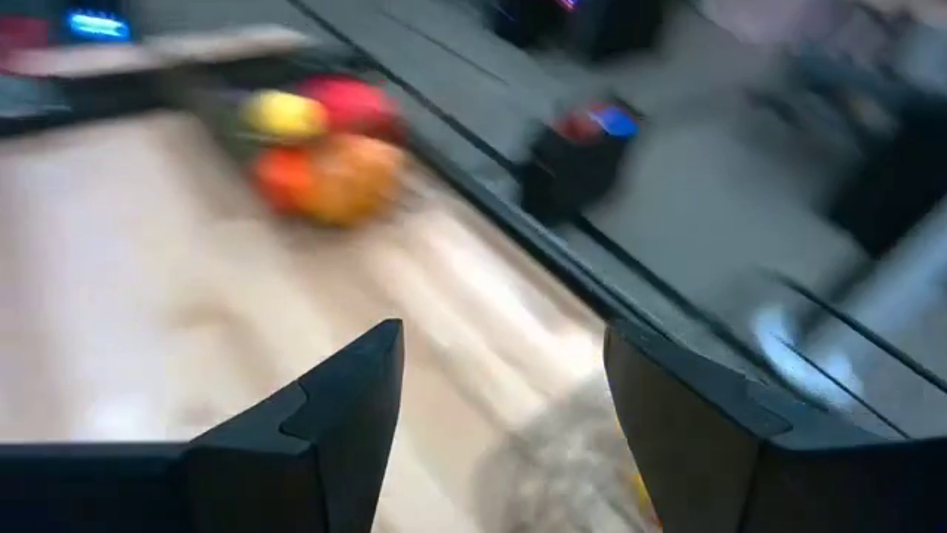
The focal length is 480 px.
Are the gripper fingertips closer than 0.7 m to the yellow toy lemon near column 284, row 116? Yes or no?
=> yes
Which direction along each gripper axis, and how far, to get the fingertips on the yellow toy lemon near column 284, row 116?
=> left by 0.171 m, then up by 0.030 m, then forward by 0.334 m
